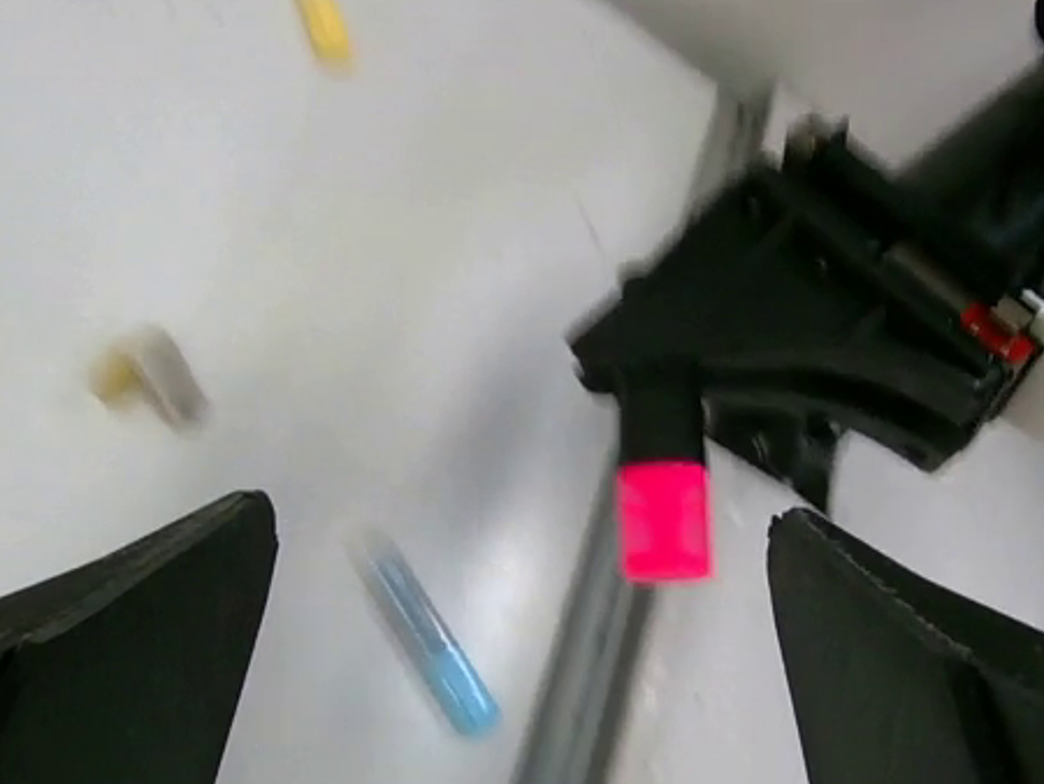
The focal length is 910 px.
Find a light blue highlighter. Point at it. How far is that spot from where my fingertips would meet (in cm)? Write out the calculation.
Where the fingertips would meet: at (515, 520), depth: about 14.9 cm
Light blue highlighter: at (425, 636), depth: about 47.3 cm
Forward = object depth - fingertip depth = 47.3 - 14.9 = 32.4 cm
Right of the fingertips: about -6.0 cm
Down from the fingertips: about 9.6 cm
Straight-line distance = sqrt(forward^2 + right^2 + down^2) = sqrt(32.4^2 + (-6.0)^2 + 9.6^2) = 34.3 cm
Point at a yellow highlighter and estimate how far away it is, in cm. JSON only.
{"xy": [323, 17], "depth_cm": 61.2}
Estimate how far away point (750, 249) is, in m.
0.285
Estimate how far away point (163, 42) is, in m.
0.554
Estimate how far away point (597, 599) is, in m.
0.543
